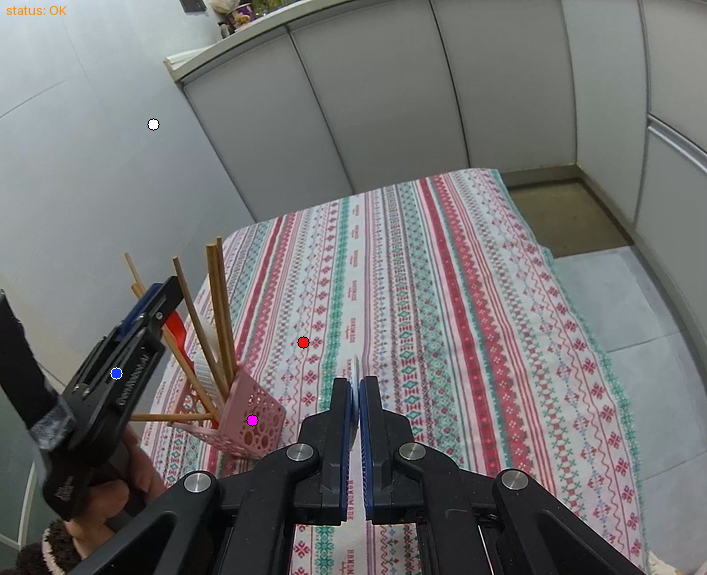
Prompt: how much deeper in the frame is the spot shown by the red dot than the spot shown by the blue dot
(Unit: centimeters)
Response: approx. 29.7 cm

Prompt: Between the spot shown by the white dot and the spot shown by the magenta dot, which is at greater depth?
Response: the spot shown by the white dot

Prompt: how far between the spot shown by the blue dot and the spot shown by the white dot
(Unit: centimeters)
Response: approx. 86.1 cm

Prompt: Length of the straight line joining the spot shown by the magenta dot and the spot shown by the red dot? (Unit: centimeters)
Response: approx. 15.2 cm

